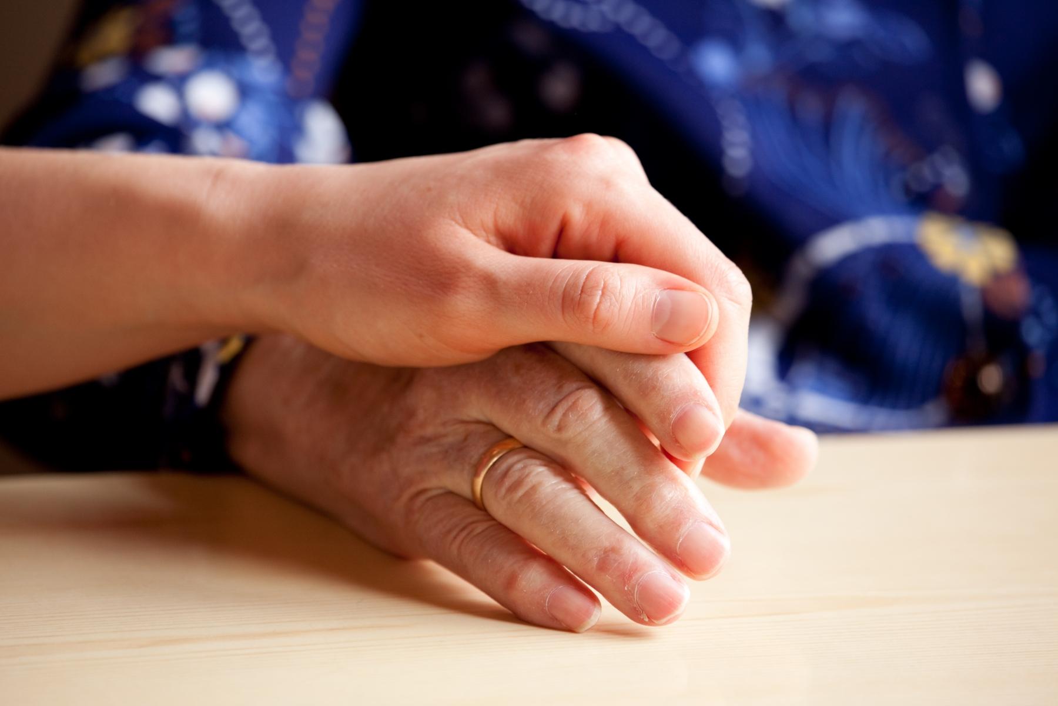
the gold wedding ring located at (489, 463) len = 2.0 cm
the gold wedding ring located at (489, 463) range from camera = 37.2 cm
